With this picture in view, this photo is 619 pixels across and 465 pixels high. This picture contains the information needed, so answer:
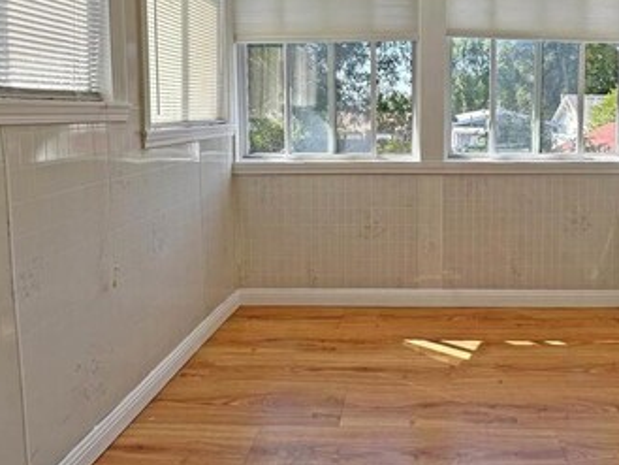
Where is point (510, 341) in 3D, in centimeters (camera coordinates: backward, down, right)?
(-267, 59, 112)

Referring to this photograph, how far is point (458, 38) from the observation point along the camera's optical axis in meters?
2.84

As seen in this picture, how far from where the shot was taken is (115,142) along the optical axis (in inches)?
83.5

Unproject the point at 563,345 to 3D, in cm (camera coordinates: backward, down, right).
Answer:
(-258, 61, 138)

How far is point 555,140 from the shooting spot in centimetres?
292

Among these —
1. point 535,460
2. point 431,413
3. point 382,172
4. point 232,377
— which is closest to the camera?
point 535,460

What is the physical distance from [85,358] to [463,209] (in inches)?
82.3

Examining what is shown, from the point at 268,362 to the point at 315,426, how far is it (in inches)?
23.8

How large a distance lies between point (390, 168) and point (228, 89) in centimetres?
113

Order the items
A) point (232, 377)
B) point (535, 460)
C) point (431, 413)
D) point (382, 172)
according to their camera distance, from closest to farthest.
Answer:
point (535, 460), point (431, 413), point (232, 377), point (382, 172)

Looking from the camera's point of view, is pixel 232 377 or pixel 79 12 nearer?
pixel 79 12

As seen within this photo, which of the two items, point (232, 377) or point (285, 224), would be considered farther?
point (285, 224)

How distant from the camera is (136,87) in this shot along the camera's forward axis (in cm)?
224

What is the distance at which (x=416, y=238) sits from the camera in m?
3.17

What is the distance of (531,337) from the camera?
2.70 m

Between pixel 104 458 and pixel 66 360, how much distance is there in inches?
16.9

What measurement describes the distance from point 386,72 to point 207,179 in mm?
1270

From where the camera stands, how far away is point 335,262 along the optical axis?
10.9 feet

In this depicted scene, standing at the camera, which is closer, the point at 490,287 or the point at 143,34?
the point at 143,34

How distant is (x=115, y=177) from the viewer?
214 centimetres

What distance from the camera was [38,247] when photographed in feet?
5.85

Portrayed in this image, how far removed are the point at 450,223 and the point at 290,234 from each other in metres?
1.04

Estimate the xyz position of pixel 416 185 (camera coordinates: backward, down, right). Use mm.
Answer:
(-3088, -307, 699)
